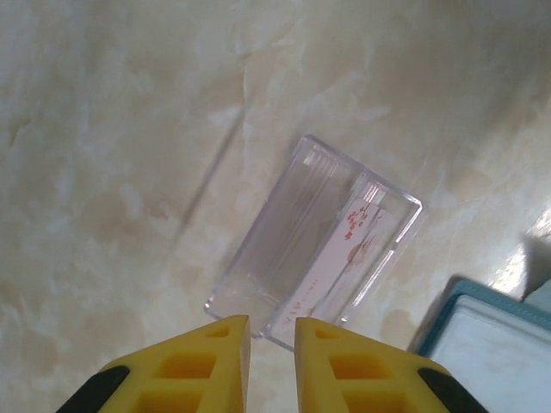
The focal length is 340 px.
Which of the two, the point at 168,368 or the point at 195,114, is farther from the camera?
the point at 195,114

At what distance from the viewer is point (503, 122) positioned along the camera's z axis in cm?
19.4

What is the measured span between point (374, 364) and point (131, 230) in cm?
21.3

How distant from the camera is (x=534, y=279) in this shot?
20.1 cm

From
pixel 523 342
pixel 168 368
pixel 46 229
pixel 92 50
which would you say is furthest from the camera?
pixel 46 229

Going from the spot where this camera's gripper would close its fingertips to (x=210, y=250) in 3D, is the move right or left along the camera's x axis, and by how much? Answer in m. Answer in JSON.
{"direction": "left", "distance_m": 0.042}

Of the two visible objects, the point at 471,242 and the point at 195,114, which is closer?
the point at 471,242

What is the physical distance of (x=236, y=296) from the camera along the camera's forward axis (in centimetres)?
23.5

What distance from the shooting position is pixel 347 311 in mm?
223

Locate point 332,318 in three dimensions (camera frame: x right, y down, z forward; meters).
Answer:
(0.042, 0.073, 0.225)

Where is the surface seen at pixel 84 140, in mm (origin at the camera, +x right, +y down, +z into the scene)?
(-133, -49, 242)

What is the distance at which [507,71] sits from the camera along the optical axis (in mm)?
191

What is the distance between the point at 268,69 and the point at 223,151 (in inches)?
2.34

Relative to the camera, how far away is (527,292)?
0.665 ft

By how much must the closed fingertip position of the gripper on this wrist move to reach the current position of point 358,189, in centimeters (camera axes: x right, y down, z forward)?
(5.5, -4.7, 11.9)

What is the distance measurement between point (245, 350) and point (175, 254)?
0.167m

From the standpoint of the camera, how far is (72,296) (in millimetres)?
259

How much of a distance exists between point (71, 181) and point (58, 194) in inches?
0.60

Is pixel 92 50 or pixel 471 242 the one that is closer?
pixel 471 242

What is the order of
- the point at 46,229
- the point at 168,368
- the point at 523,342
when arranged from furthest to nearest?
the point at 46,229, the point at 523,342, the point at 168,368

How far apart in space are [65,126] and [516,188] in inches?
11.86

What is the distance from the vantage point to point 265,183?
0.223m

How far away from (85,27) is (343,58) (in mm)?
178

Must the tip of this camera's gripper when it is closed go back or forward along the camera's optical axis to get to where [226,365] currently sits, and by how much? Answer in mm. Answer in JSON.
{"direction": "back", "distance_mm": 29}

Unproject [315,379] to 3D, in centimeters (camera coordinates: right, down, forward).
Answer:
(0.8, 3.1, 6.1)

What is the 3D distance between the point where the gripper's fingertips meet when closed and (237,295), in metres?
0.146

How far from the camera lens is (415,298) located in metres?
0.215
